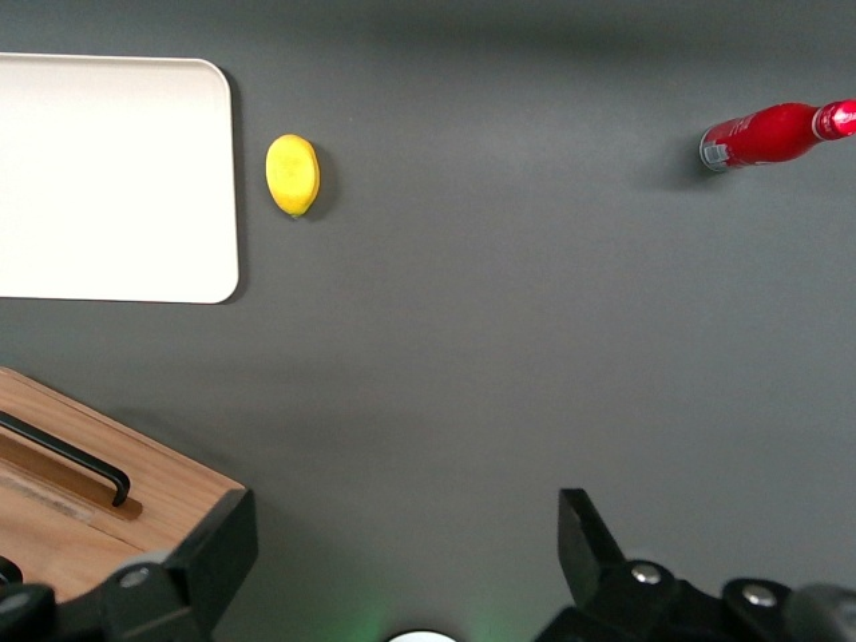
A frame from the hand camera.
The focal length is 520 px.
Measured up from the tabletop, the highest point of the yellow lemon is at 38 millimetres.
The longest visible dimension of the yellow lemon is 86 millimetres.
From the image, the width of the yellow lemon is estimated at 56 millimetres.
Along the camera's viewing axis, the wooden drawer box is 475 millimetres out.
